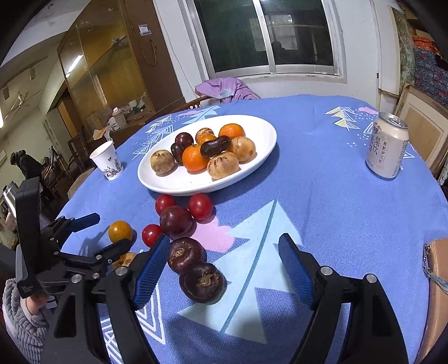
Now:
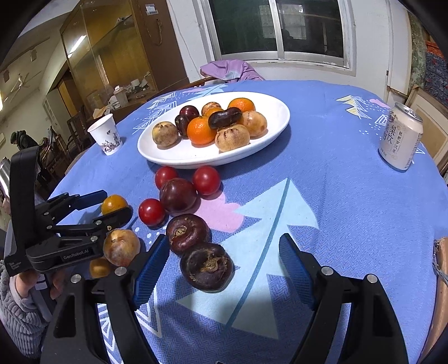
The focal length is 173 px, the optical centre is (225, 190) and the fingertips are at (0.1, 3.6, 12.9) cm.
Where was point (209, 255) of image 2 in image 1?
[203, 273]
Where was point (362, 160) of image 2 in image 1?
[349, 173]
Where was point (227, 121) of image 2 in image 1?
[217, 150]
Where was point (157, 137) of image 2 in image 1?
[155, 165]
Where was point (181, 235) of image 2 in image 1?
[180, 256]
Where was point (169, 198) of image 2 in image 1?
[168, 224]
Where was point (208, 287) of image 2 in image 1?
[203, 299]
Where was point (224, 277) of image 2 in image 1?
[217, 291]
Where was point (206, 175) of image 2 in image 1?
[200, 202]
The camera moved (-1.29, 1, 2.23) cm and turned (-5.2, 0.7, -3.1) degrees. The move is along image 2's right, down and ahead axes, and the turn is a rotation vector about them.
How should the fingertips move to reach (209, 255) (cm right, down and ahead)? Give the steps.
Match in image 1: (203, 273)
Lens distortion: too large to triangulate
Depth by eye: about 12.2 cm
Right of the camera: about -1.2 cm
Down from the camera: about 4.8 cm
From the fingertips = (right, down, depth) - fingertips = (-1.2, 4.8, 12.2) - (0.1, 3.6, 12.9) = (-1.3, 1.2, -0.7) cm
Is that point where the fingertips would close? yes
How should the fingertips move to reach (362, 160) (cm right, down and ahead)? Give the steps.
Match in image 1: (349, 173)
Lens distortion: too large to triangulate
Depth by eye: about 18.7 cm
Right of the camera: about 19.8 cm
Down from the camera: about -4.4 cm
From the fingertips = (right, down, depth) - fingertips = (19.8, -4.4, 18.7) - (0.1, 3.6, 12.9) = (19.7, -8.0, 5.8) cm
Is that point where the fingertips would close? no
